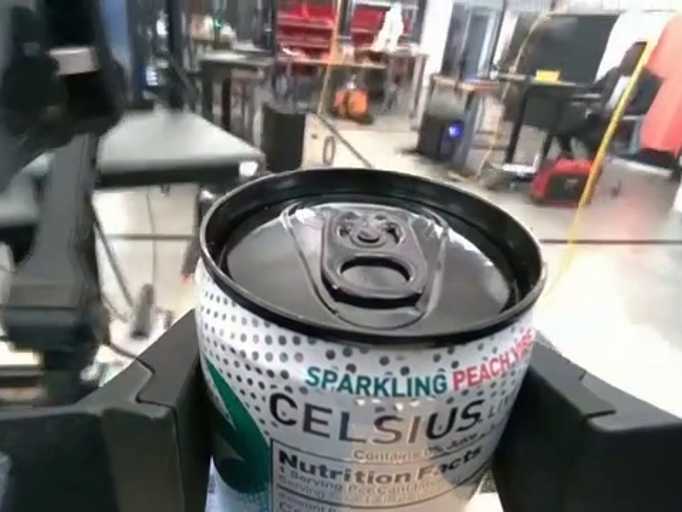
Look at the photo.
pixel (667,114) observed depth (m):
4.3
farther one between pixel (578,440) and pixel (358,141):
pixel (358,141)
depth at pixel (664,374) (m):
2.1
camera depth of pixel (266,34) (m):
3.5
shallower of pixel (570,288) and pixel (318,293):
pixel (318,293)
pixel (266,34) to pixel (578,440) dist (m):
3.9
